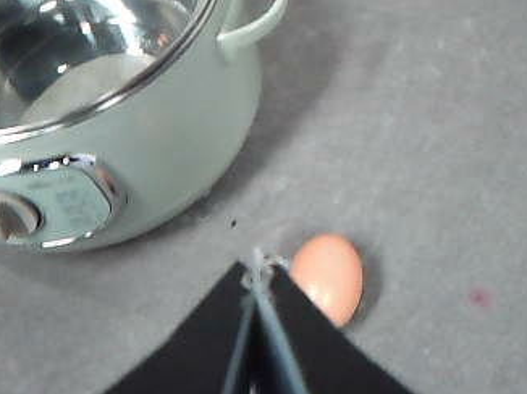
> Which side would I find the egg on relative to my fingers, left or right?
With the gripper as reference, the egg sits to the right.
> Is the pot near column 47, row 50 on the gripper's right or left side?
To grasp the pot, the jaws have to slide left.
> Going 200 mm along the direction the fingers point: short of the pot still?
yep
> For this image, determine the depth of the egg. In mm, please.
From the lens, the egg is about 407 mm away.
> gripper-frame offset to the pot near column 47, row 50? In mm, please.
The TCP reaches the pot near column 47, row 50 after a tool-frame translation of 157 mm left, 61 mm down and 414 mm forward.
